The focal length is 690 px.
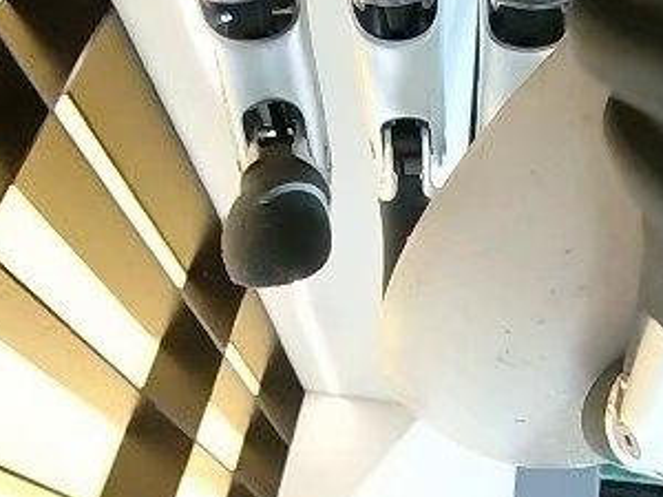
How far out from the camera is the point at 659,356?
96 millimetres

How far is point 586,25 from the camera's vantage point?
71mm

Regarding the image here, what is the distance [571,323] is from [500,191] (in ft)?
0.097

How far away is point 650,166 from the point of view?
2.94 inches

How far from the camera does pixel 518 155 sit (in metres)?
0.109

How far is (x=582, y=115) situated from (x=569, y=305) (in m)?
0.037

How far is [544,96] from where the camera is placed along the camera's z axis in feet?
0.333

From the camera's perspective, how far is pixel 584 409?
0.132m

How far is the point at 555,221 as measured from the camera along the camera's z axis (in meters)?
0.112

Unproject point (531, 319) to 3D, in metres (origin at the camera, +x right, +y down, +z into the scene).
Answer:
(0.037, 0.013, 0.125)

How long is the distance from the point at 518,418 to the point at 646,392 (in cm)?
4.0

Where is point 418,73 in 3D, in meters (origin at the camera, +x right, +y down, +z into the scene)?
(0.019, -0.037, 0.149)

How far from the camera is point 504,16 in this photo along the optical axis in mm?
131

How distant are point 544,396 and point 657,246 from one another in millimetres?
60

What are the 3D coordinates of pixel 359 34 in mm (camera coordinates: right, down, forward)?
(6, -44, 147)

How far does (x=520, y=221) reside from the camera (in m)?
0.115
